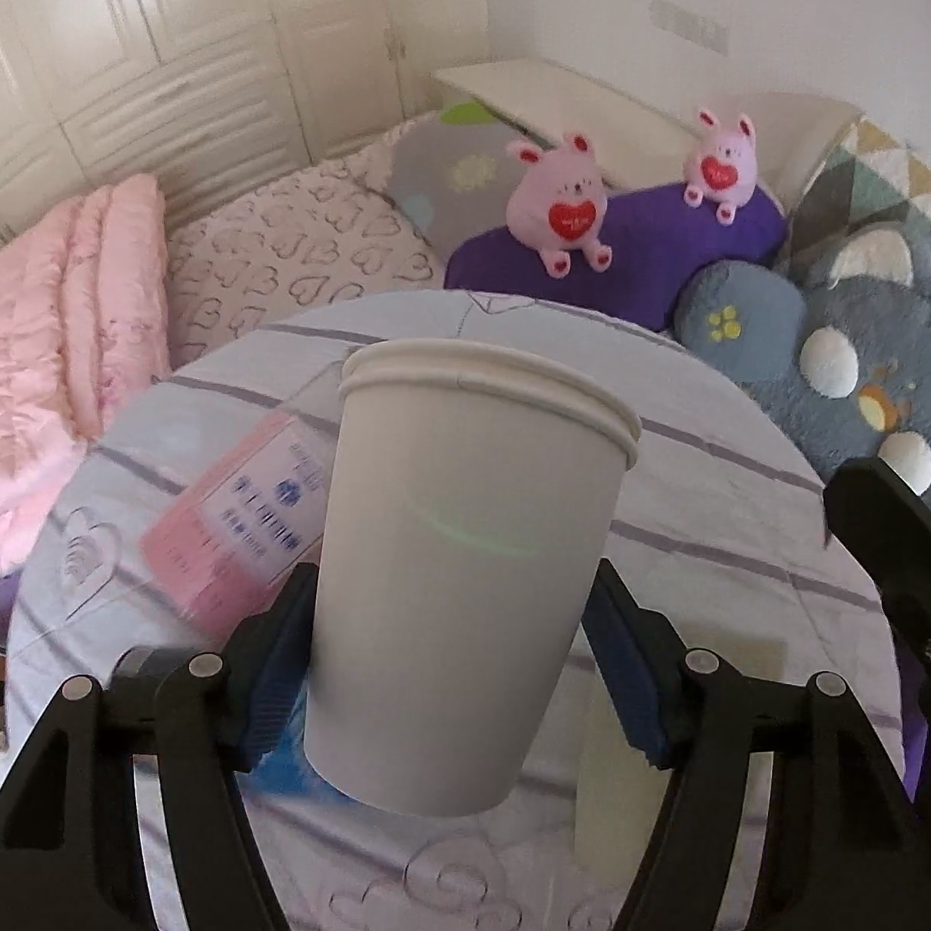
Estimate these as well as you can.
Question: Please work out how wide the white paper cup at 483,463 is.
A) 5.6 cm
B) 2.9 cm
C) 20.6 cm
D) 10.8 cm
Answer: A

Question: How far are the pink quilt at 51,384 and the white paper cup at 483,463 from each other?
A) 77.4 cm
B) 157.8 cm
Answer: A

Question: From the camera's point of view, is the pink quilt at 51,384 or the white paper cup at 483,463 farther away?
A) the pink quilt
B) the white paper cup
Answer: A

